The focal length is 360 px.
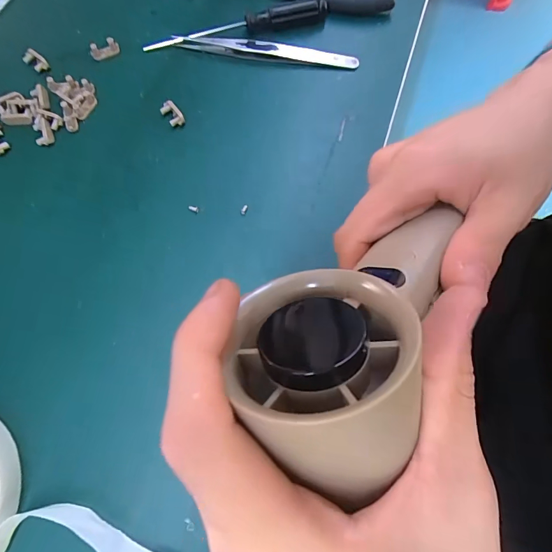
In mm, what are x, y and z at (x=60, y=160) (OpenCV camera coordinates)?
(-134, -72, 223)

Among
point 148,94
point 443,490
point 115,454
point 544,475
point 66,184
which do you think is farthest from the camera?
point 544,475

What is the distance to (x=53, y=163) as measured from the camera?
0.731ft

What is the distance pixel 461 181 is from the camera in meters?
0.145

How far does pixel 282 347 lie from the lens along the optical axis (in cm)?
10.4

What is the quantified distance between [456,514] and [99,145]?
258 mm

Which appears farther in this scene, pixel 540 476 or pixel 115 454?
pixel 540 476

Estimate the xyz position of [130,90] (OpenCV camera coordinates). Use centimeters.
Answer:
(-10.0, -12.8, 24.6)

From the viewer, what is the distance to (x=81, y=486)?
0.559 ft

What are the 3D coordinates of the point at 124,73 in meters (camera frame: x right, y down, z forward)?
(-0.106, -0.142, 0.250)

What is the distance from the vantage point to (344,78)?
0.252 metres

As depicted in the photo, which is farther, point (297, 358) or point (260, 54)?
point (260, 54)

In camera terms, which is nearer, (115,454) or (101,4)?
(115,454)

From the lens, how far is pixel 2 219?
21.5 cm

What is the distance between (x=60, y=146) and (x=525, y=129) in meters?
0.256

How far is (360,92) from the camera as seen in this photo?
9.81 inches

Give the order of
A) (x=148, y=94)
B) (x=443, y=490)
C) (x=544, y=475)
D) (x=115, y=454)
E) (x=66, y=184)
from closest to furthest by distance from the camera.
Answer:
(x=443, y=490) < (x=115, y=454) < (x=66, y=184) < (x=148, y=94) < (x=544, y=475)

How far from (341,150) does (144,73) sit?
0.488 feet

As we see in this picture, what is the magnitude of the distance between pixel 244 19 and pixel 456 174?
0.671 ft

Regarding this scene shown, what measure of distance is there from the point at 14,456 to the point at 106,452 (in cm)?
3.9

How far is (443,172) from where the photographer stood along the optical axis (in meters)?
0.143

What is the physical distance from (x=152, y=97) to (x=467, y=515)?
27.4 centimetres

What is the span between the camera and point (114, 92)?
24.5 centimetres
